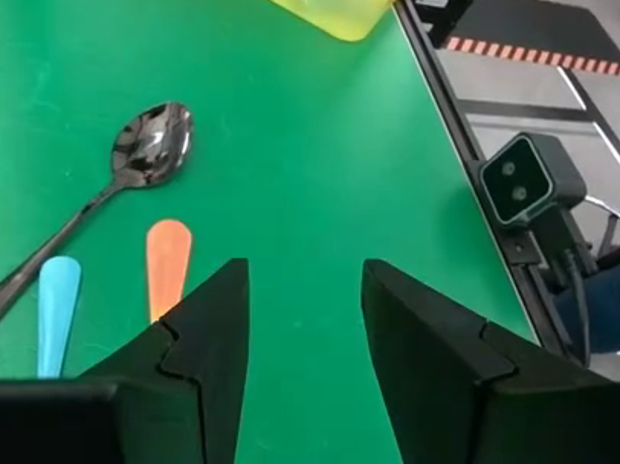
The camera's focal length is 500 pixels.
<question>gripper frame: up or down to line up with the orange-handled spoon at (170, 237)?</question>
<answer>down</answer>
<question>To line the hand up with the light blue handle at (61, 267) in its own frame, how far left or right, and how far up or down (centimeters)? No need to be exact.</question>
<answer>left by 10 cm / down by 5 cm</answer>
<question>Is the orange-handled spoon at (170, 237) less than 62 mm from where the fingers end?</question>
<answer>no</answer>
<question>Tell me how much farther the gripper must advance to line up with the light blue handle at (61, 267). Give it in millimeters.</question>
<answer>104 mm</answer>
